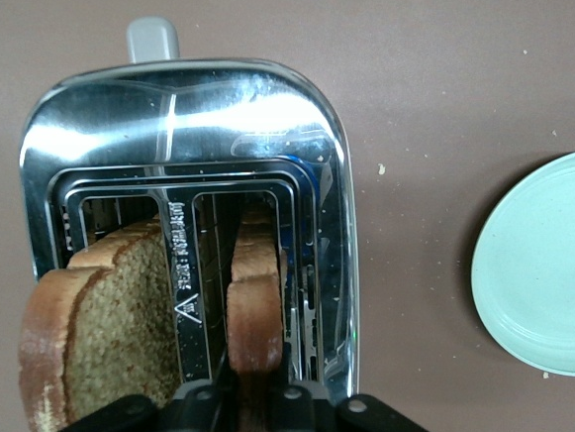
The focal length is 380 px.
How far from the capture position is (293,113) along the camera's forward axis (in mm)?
153

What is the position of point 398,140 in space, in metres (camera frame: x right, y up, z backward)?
(0.095, 0.065, -0.330)

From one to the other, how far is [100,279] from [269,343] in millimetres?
74

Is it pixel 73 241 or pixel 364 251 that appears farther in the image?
pixel 364 251

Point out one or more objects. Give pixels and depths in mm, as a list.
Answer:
- bread slice (254, 309): 136 mm
- small warning triangle (186, 309): 176 mm
- toaster (190, 174): 159 mm

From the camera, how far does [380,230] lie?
34.6cm

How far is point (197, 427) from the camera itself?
0.315ft

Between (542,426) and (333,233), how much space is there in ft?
1.227

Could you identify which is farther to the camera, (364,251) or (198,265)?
(364,251)

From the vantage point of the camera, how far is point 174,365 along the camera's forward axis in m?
0.205

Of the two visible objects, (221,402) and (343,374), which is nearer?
(221,402)

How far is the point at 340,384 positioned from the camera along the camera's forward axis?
0.178m

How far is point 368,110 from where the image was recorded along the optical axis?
12.85 inches

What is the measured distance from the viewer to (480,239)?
0.319 meters

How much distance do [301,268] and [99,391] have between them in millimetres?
96

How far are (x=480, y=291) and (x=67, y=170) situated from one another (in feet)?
1.064

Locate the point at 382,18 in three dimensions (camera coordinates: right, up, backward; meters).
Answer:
(0.077, 0.160, -0.311)

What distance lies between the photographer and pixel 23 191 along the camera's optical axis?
16.9 cm
